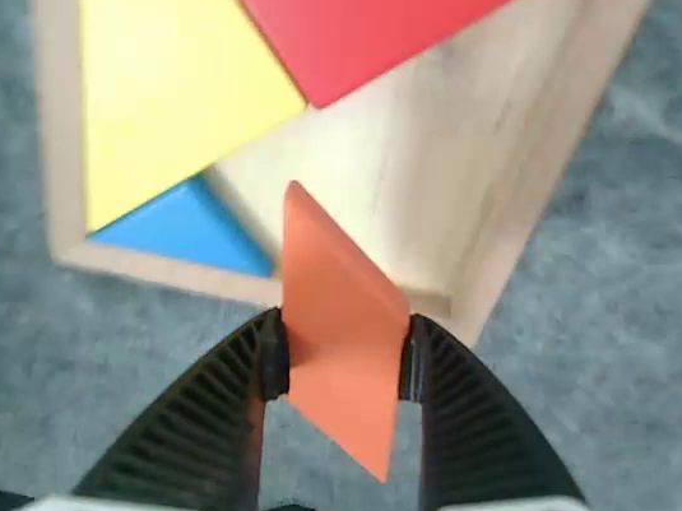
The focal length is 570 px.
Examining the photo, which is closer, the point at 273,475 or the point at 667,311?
the point at 667,311

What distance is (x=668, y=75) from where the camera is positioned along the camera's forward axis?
128mm

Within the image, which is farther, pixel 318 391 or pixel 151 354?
pixel 151 354

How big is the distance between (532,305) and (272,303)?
76mm

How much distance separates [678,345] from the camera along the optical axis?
0.569 feet

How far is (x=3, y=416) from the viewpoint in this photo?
0.694 ft

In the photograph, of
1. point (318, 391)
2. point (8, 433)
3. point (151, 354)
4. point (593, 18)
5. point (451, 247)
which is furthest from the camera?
point (8, 433)

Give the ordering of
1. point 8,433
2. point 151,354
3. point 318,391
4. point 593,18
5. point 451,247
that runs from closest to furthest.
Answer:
point 593,18, point 318,391, point 451,247, point 151,354, point 8,433

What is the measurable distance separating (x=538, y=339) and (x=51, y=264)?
147mm

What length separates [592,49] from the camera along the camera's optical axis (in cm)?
11.8

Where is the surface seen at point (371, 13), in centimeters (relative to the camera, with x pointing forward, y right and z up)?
(11.6, 0.6, 4.9)

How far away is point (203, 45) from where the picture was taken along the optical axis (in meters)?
0.12

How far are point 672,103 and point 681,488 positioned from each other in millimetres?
155

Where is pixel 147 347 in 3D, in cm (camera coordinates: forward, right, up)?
(18.9, -6.2, -2.9)

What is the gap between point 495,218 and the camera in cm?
15.0

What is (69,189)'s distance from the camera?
0.485 ft

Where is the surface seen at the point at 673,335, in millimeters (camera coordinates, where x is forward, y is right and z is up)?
(171, 101, -25)

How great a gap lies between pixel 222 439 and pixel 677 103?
124 millimetres

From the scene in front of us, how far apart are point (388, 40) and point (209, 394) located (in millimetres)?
78

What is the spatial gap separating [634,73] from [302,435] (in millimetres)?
155

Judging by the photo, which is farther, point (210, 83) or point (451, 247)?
point (451, 247)

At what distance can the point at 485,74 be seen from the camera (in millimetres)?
129

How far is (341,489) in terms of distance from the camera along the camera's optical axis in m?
0.22
